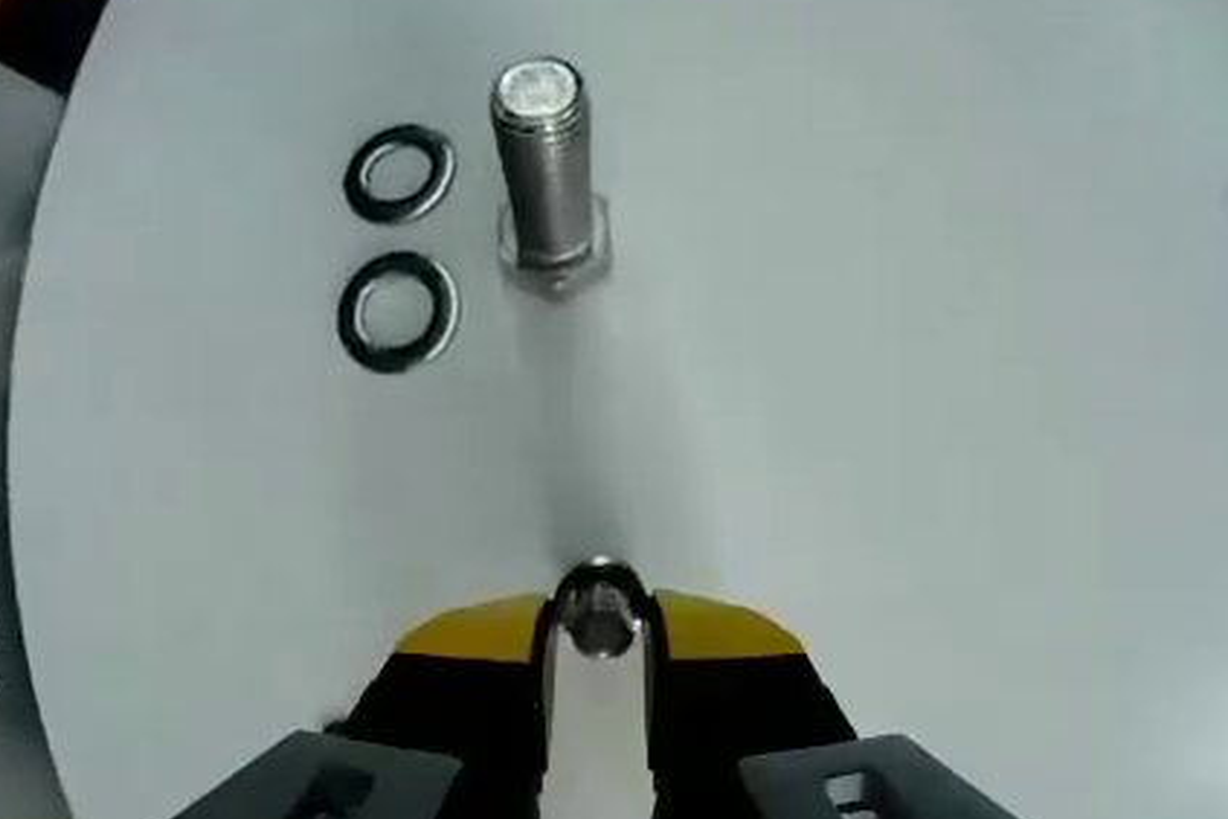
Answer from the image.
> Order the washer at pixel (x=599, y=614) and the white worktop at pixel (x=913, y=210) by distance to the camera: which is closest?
The washer
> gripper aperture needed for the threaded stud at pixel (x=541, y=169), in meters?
0.018 meters
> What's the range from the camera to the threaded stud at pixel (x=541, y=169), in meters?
0.122 meters
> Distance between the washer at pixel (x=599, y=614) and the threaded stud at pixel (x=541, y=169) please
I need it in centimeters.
9.4 centimeters
